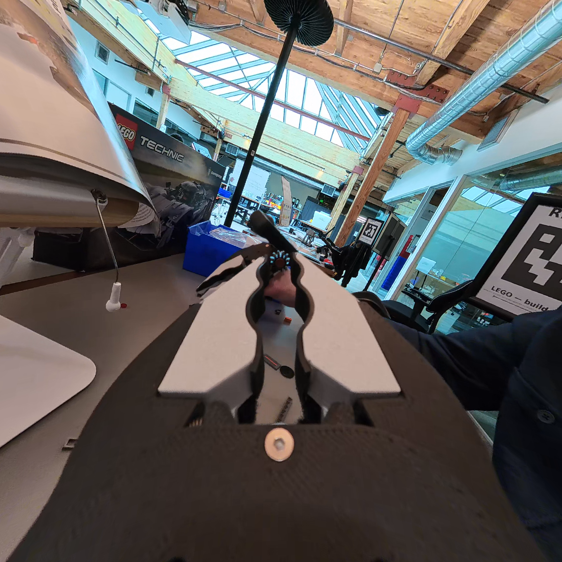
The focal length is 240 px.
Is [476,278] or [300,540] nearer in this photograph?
[300,540]

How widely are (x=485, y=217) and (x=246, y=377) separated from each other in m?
4.87

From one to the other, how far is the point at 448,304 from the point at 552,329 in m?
1.90

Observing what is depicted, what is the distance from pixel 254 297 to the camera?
0.10 m

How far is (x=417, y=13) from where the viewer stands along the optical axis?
105.72 inches

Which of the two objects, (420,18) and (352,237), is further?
(352,237)

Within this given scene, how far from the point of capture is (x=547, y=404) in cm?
26.5

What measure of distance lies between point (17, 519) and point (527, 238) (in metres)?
0.93

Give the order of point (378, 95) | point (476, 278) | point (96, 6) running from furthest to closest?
point (96, 6) → point (378, 95) → point (476, 278)

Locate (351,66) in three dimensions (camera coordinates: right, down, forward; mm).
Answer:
(1035, -3162, 3482)

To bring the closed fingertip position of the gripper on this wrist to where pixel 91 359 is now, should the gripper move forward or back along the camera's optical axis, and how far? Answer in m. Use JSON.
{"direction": "forward", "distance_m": 0.103}

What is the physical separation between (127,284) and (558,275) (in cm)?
92.0

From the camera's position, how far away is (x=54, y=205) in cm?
15.7

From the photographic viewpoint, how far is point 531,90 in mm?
2759

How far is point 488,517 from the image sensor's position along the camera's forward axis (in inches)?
1.68

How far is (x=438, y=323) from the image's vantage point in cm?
396.2

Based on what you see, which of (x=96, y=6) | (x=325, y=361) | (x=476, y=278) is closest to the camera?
(x=325, y=361)

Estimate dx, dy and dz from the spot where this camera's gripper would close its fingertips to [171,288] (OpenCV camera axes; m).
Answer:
(-0.215, 0.031, 0.309)

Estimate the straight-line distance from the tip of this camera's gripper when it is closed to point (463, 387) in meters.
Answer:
0.42

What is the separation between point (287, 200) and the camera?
2.28m

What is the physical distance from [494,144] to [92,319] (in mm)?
4633

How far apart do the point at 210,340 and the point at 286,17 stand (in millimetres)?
1924

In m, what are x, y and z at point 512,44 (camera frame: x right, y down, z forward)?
(1.759, -1.797, 1.791)

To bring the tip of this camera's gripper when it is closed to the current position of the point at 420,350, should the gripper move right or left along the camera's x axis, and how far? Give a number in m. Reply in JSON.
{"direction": "right", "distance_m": 0.254}

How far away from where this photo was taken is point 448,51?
2.63 metres

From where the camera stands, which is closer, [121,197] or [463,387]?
[121,197]

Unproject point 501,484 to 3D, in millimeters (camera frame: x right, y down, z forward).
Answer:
(252, 233, 269)
